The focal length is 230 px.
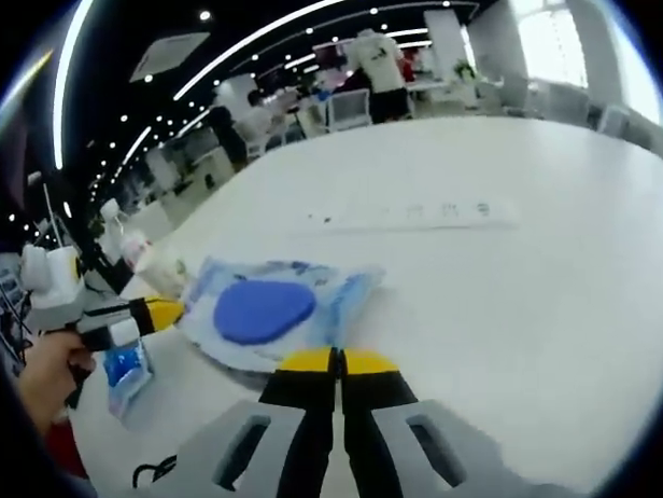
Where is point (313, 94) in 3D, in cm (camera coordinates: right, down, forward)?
(-40.6, -339.1, 416.9)

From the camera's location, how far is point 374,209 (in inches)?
11.26

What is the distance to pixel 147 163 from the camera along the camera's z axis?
11.270 ft

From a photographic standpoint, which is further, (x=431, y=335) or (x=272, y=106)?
(x=272, y=106)

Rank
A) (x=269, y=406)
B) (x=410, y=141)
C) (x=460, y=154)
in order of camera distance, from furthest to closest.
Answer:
(x=410, y=141) > (x=460, y=154) > (x=269, y=406)

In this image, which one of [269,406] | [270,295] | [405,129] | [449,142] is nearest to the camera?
[269,406]

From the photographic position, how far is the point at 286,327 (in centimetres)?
16.8

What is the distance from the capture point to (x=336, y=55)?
2.150 m

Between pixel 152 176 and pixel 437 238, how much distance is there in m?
5.392

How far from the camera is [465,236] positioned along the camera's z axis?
0.199m

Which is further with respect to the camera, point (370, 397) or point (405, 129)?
point (405, 129)

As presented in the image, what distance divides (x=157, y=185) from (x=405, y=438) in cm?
540.7

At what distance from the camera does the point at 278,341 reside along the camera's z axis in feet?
0.525

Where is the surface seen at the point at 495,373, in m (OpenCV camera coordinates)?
(0.104, 0.079, 0.100)

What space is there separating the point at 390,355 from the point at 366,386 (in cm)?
7.1

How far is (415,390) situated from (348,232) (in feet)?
0.618

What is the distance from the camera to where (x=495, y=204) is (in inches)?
8.54

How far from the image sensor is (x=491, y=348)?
0.114 meters

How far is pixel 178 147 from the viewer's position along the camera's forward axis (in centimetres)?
379.2

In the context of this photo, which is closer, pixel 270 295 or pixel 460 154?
pixel 270 295

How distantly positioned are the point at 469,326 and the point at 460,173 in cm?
25.5

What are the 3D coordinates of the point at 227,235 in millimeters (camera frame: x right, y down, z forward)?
(-185, -24, 377)

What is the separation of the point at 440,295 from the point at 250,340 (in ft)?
0.515
